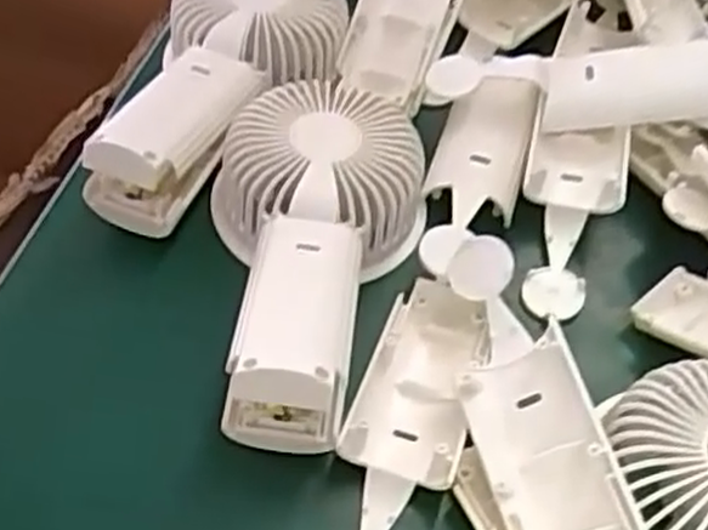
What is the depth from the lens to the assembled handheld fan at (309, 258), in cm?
34.4
